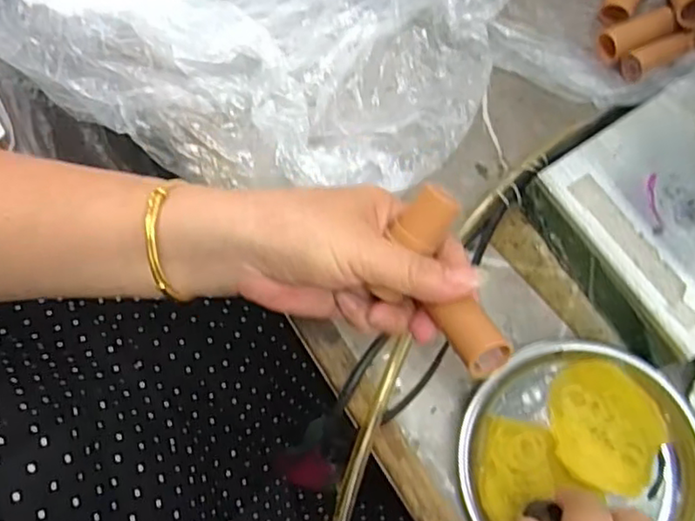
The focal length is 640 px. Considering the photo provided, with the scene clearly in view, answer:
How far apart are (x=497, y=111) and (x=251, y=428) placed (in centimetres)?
28.4

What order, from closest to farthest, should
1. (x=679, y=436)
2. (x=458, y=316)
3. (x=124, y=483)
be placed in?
(x=458, y=316), (x=124, y=483), (x=679, y=436)

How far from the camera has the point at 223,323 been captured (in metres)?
0.457

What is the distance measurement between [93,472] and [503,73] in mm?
338

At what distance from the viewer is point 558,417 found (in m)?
0.366

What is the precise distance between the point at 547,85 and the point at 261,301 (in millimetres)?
242

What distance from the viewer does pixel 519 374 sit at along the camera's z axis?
14.47 inches

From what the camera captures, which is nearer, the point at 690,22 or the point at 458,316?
the point at 458,316

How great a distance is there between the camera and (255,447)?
1.526 ft

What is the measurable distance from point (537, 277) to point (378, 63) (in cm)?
16.2

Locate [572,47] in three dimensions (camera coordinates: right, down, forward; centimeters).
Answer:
(15.0, -14.2, 42.9)

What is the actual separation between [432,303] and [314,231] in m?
0.063

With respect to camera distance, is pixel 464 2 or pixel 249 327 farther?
pixel 249 327

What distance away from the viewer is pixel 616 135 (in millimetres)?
360

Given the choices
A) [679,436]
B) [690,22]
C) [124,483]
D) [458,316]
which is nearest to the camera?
[458,316]

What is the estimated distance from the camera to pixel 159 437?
1.191ft

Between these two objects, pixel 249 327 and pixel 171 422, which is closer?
pixel 171 422

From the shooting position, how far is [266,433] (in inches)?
19.27

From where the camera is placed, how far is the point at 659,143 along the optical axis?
0.360m

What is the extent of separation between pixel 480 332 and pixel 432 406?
0.351 feet

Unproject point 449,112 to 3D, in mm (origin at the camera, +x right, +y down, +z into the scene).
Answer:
(61, -89, 384)

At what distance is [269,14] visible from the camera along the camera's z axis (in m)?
0.388

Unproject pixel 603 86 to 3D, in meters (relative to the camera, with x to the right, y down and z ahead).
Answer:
(0.165, -0.113, 0.418)
